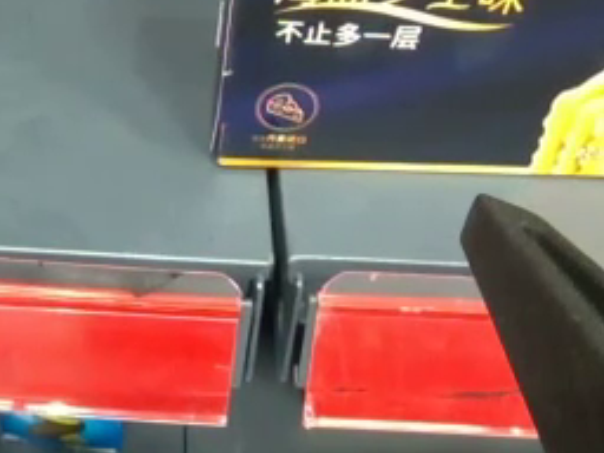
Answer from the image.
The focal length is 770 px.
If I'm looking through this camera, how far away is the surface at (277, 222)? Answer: approximately 22 cm
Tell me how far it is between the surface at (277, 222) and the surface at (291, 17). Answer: approximately 6 cm
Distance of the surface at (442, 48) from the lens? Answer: approximately 21 cm
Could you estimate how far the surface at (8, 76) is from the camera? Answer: approximately 24 cm
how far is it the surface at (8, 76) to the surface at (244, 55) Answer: approximately 9 cm
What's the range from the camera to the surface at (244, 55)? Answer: approximately 20 cm
